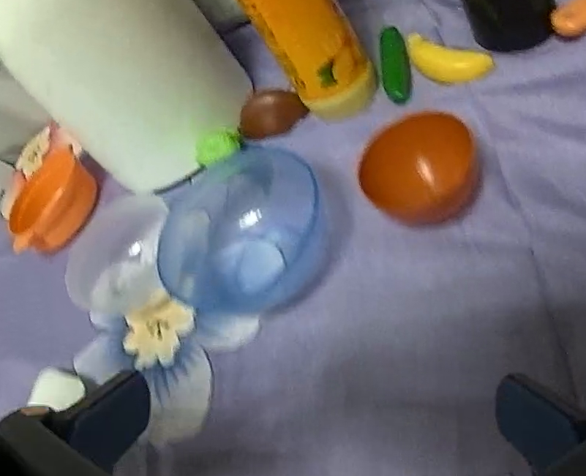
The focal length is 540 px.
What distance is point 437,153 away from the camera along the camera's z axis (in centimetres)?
28.5

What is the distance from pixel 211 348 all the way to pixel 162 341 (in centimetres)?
4.3

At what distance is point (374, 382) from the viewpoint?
254 mm

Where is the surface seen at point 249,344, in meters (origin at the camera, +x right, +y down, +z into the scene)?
(-0.025, 0.060, 0.303)

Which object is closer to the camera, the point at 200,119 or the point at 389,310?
the point at 389,310

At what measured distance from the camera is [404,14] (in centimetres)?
39.6

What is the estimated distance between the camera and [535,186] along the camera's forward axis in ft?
0.870

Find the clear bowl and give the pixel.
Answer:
[114,254]

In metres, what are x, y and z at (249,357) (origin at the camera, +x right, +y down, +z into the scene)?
(-0.024, 0.066, 0.299)

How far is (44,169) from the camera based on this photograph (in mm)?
490

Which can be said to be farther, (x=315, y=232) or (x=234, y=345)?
(x=234, y=345)

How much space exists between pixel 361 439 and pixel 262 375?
0.230 feet

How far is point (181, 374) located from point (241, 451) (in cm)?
6.9

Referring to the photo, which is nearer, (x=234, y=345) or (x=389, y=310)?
(x=389, y=310)

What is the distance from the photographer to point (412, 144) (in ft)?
0.955

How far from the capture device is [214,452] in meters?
0.274

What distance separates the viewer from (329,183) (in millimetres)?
340

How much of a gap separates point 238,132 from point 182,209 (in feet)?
0.351
